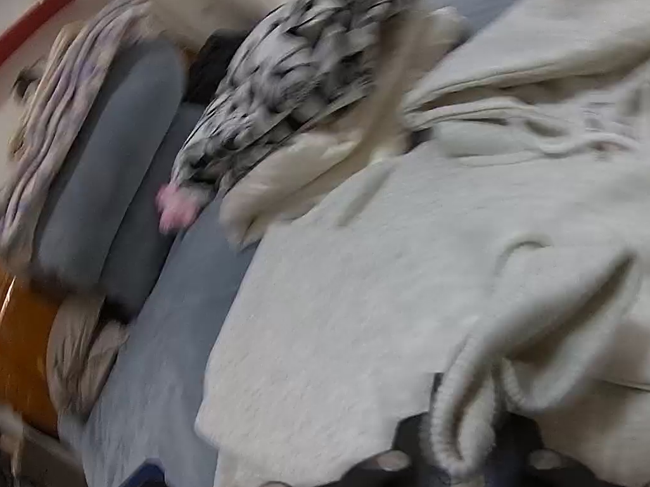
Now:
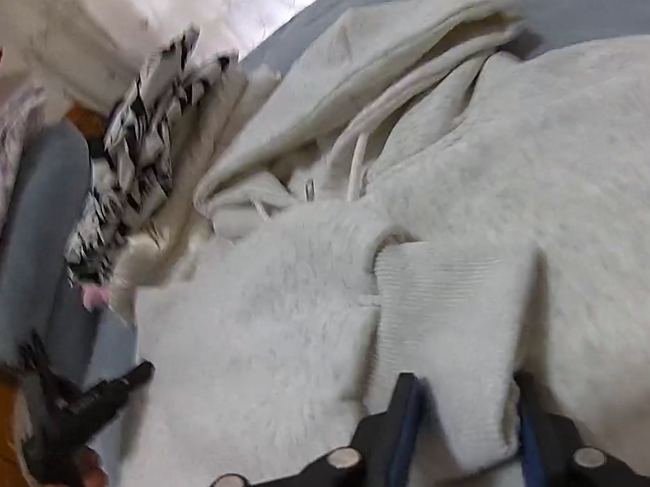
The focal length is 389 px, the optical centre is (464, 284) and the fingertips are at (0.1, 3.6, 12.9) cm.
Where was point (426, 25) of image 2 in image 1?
out of view
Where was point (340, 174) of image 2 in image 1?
[629, 111]
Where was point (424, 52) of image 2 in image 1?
out of view
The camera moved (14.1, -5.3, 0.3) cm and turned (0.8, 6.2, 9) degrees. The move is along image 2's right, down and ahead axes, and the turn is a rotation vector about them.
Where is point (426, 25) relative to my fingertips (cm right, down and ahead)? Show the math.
Match in image 1: out of view, so can't triangulate
Depth ≈ 21.0 cm
Right of the camera ≈ -2.5 cm
Down from the camera ≈ -16.7 cm
Offset = (right, down, depth) − fingertips = (-2.5, -16.7, 21.0) − (0.1, 3.6, 12.9) = (-2.6, -20.3, 8.1) cm
Between the fingers? no
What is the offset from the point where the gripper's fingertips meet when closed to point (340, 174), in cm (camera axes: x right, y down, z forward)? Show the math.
Match in image 1: (629, 111)
Lens distortion: too large to triangulate
Depth ≈ 22.6 cm
Right of the camera ≈ -7.7 cm
Down from the camera ≈ -6.8 cm
Offset = (right, down, depth) − fingertips = (-7.7, -6.8, 22.6) − (0.1, 3.6, 12.9) = (-7.8, -10.4, 9.7) cm
Between the fingers? no
